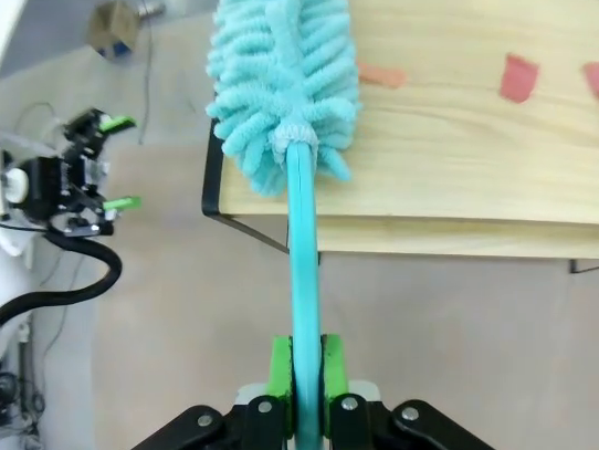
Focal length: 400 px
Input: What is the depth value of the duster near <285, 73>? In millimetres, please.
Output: 148
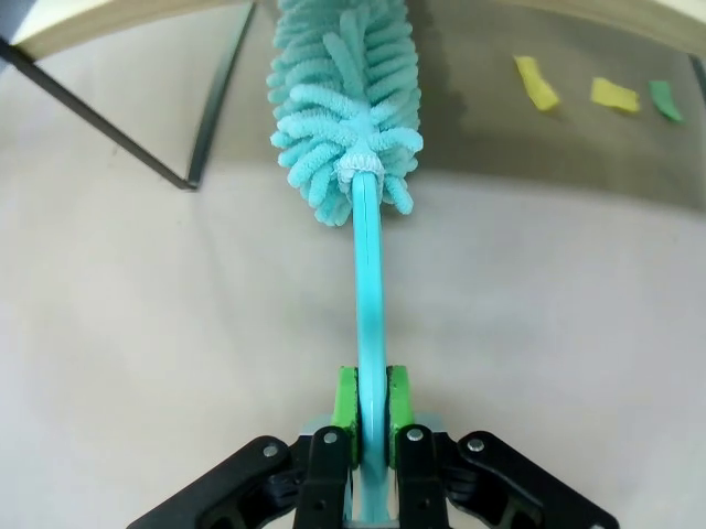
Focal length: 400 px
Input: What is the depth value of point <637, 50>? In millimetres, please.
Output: 223
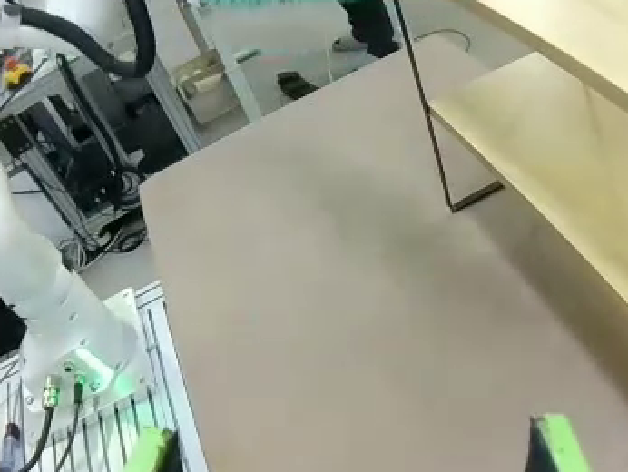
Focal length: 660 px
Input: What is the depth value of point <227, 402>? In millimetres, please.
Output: 711
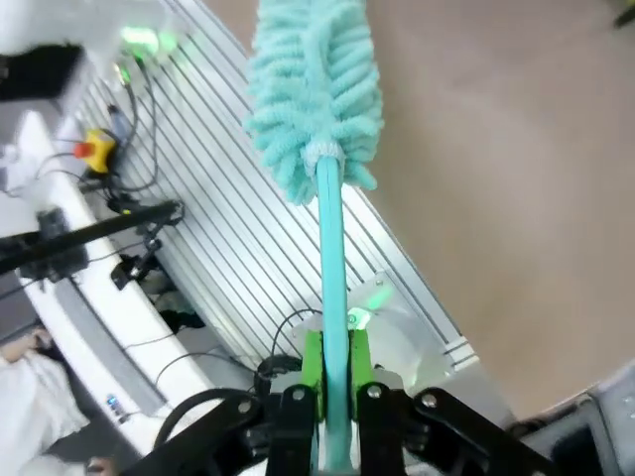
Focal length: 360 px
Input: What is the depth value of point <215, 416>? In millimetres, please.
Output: 93
